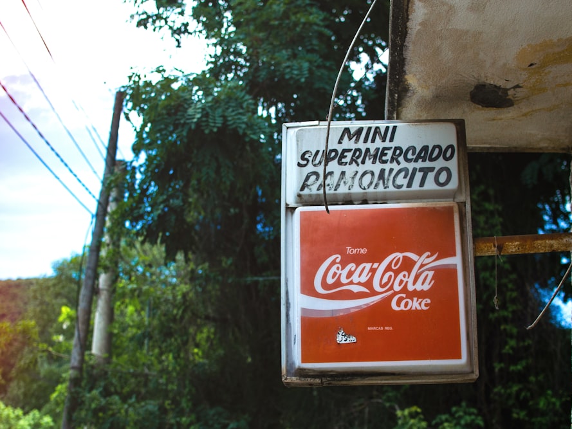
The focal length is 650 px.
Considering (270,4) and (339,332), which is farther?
(270,4)

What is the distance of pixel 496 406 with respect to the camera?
26.1ft

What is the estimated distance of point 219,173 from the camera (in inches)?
317

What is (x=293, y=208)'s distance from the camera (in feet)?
9.88

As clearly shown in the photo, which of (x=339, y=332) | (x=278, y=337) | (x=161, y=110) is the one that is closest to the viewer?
(x=339, y=332)

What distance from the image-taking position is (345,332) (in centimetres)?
279

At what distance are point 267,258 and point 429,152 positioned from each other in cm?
595

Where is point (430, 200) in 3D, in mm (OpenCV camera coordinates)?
(651, -64, 2965)

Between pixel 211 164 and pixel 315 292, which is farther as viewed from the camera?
pixel 211 164

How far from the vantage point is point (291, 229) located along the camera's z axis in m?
2.98

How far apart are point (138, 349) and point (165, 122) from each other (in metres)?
4.08

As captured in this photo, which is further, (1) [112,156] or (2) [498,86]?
(1) [112,156]

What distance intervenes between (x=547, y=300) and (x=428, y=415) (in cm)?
206

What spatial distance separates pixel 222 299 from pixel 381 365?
6687 mm

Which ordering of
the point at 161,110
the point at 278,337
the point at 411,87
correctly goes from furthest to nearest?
the point at 278,337
the point at 161,110
the point at 411,87

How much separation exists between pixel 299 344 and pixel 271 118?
19.9 feet

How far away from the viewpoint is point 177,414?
8.81m

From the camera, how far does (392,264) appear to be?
286cm

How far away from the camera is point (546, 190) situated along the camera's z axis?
8364 millimetres

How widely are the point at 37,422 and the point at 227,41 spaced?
50.0ft

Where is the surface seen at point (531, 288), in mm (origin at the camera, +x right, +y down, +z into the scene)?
(3053, 922, 8182)

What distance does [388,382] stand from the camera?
109 inches

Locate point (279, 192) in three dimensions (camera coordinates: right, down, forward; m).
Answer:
(-0.08, -0.28, 8.33)
